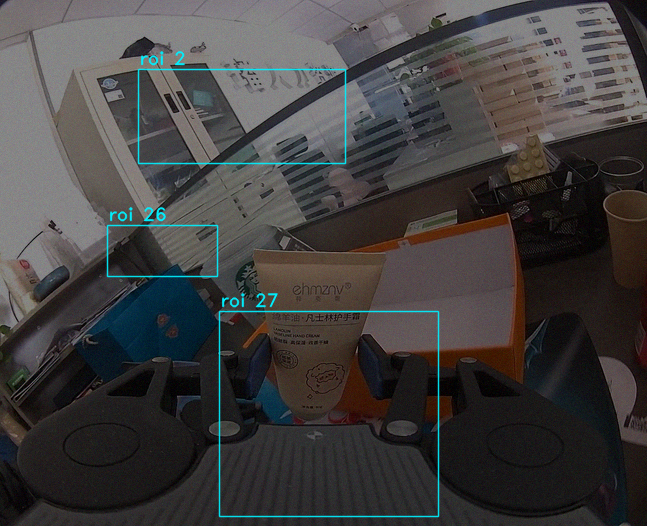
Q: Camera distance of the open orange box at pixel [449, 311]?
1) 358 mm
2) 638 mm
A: 1)
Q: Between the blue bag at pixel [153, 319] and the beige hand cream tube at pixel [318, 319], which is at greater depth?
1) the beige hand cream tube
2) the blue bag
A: 2)
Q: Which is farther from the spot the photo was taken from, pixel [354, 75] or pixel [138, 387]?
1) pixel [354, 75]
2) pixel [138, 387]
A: 1)
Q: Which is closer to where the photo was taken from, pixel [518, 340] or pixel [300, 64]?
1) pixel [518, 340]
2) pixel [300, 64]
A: 1)
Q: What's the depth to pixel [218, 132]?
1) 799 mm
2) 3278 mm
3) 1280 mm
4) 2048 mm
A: 3)
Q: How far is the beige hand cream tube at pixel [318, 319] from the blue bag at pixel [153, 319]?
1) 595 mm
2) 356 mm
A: 1)
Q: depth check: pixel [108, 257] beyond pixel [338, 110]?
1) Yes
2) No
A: 1)
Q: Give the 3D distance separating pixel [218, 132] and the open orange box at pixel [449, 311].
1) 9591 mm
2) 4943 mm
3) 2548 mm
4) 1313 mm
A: 4)
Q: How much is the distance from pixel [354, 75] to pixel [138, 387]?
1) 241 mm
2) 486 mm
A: 2)
